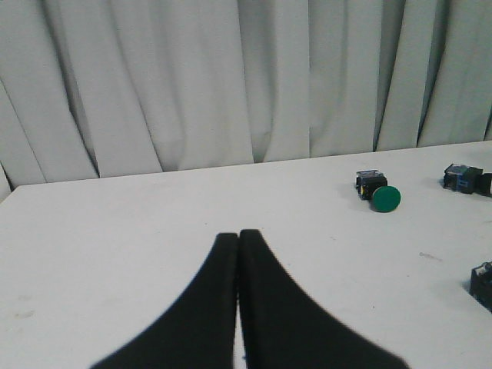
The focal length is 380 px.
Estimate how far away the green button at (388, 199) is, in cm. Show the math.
Physical size ≈ 3.6 cm
Opposite edges: (372, 199), (400, 199)
Size in pixels = 400 - 372 = 28 px
Distance from the camera = focal length × physical size / size in pixels = 380 × 3.6 / 28 = 48.9 cm
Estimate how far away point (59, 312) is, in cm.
40.6
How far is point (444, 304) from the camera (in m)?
0.38
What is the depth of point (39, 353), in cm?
35.8
